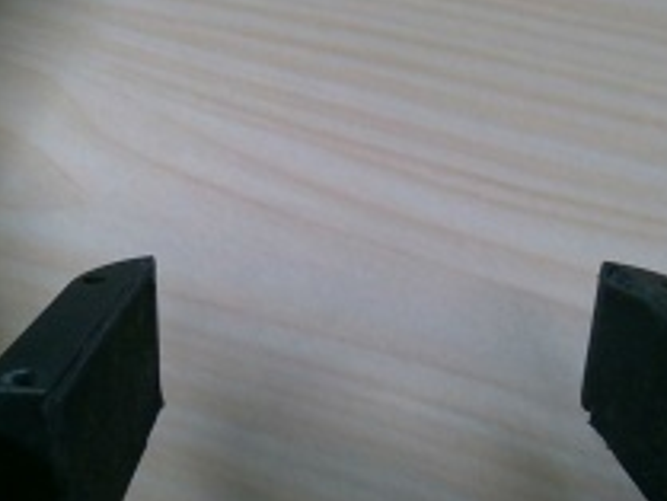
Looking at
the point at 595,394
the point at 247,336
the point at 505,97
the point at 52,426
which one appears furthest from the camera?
the point at 505,97

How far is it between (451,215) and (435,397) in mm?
38

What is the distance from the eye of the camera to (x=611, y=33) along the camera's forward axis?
16.5 cm

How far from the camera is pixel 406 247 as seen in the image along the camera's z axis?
0.135 m

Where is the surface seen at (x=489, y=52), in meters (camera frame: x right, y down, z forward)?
(0.036, -0.046, 0.162)

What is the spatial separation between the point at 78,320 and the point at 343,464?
2.18 inches

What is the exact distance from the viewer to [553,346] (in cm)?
12.3

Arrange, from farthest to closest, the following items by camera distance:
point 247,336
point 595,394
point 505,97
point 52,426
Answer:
point 505,97
point 247,336
point 595,394
point 52,426

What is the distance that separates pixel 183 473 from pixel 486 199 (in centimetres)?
7.8

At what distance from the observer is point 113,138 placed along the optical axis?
149 millimetres

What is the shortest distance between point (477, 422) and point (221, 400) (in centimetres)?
4.3

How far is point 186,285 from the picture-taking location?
13.0cm

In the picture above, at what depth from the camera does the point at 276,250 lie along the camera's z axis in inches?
5.29

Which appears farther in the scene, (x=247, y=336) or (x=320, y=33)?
(x=320, y=33)

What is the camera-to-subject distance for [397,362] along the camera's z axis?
4.80 inches

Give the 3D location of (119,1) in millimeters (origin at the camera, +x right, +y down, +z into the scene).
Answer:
(-54, -62, 171)

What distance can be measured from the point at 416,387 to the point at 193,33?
10.1 centimetres

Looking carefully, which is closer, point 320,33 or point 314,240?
point 314,240

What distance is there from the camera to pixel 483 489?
0.111 metres

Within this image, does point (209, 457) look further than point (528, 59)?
No

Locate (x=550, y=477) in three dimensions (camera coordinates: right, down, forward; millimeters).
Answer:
(34, 36, 112)

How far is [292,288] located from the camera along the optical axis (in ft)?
0.426

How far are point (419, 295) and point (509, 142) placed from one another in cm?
4.2
